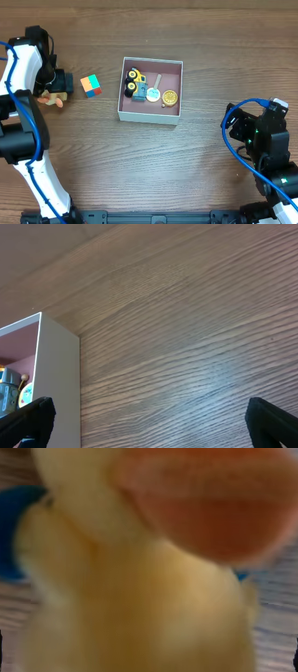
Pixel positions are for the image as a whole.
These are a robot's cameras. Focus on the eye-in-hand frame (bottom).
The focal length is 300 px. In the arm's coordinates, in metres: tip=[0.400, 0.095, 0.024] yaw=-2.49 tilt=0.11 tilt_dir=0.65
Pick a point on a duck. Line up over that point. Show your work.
Duck: at (149, 533)
Spot straight below the gripper: (156, 579)
Gap right in the image: about 0.003 m
Gap up in the image: about 0.043 m
Image right, in the arm's axes = (cos(yaw), sin(yaw)) = (cos(-2.49), sin(-2.49)) = (-0.795, -0.606)
Image up, in the arm's axes = (-sin(yaw), cos(yaw)) = (0.606, -0.795)
Move = gap right * image right + gap up * image up = 0.003 * (-0.795, -0.606) + 0.043 * (0.606, -0.795) = (0.024, -0.036) m
New position = tip + move = (0.400, 0.095) + (0.024, -0.036) = (0.424, 0.059) m
Length of the move = sqrt(0.024^2 + (-0.036)^2) = 0.043 m
Lined up before moving (within 0.02 m)? 0.043 >= 0.02, so no
